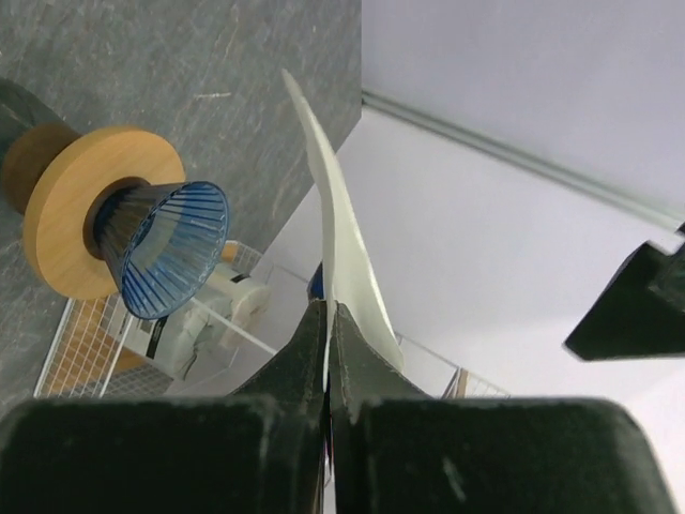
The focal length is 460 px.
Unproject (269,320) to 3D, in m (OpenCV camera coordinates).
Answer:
(-0.133, 0.116, 0.835)

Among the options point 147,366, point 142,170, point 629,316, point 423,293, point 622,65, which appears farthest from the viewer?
point 423,293

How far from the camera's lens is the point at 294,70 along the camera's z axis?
691 mm

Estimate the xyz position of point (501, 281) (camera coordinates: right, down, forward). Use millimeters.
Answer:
(296, 45, 865)

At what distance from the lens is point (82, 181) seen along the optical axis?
259 mm

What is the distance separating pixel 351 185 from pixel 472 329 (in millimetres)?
377

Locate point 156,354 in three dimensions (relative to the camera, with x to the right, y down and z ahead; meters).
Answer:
(-0.203, 0.107, 0.498)

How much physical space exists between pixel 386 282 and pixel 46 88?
631mm

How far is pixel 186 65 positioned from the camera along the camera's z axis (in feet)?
1.61

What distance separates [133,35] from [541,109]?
70.5 cm

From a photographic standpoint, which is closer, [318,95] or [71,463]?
[71,463]

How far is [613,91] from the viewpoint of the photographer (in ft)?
2.45

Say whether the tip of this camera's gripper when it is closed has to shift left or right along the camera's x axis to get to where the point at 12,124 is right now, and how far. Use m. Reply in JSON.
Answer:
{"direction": "left", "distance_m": 0.220}

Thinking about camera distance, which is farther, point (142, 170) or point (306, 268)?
point (306, 268)

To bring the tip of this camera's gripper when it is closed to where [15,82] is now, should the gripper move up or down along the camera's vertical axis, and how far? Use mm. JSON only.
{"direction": "up", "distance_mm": 146}

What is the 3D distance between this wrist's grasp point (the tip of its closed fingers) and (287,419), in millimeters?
108

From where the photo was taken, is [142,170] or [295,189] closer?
[142,170]

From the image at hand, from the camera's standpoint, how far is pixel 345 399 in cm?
7.5

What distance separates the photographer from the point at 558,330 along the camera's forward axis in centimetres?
82.1

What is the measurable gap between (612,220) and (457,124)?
1.181 ft

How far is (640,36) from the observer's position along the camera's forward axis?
66.2cm

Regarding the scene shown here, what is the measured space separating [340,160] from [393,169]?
115 mm

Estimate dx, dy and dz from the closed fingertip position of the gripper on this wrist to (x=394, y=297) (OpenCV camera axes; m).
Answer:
(0.101, 0.057, 0.713)

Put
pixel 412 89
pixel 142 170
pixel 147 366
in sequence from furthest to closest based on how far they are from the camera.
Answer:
pixel 412 89
pixel 147 366
pixel 142 170

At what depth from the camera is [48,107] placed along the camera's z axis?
0.37 meters

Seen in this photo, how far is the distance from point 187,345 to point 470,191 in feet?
2.18

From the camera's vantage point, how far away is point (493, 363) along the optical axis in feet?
2.63
